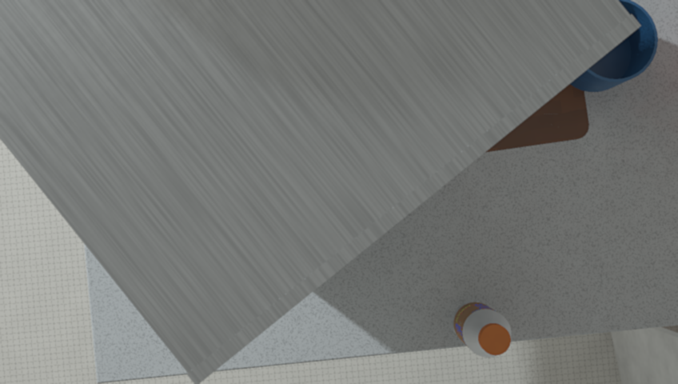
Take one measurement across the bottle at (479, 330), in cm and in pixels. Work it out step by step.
True size ≈ 4.6 cm
Opposite edges: (466, 344), (497, 313)
Size in pixels = √((497 - 466)² + (344 - 313)²) = 44 px
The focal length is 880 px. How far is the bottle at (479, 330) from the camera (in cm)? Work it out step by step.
Depth = focal length · true size / size in pixels = 880 · 4.6 / 44 = 92.0 cm
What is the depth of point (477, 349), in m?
0.89
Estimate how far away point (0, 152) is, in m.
1.91
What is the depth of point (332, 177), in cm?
35.2
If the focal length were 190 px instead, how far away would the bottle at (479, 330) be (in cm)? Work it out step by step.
Depth = focal length · true size / size in pixels = 190 · 4.6 / 44 = 19.9 cm
